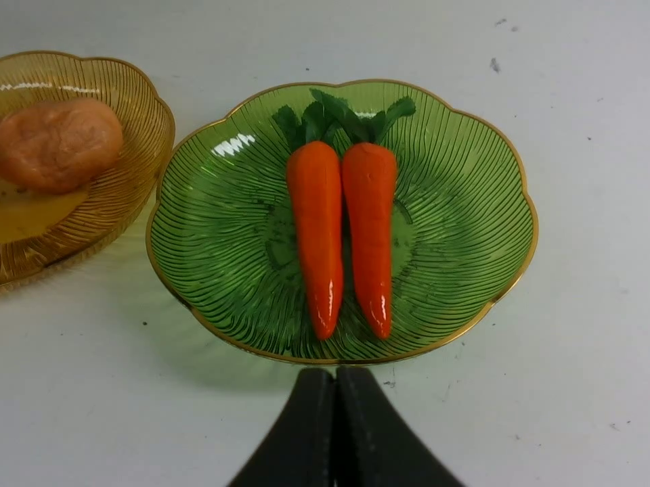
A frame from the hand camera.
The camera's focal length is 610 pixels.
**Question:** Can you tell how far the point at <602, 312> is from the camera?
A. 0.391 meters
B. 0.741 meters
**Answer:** A

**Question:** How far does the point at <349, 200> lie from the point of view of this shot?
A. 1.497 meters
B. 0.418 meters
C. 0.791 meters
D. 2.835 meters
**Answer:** B

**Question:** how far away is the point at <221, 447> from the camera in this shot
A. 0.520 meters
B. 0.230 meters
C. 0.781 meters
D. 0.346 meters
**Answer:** D

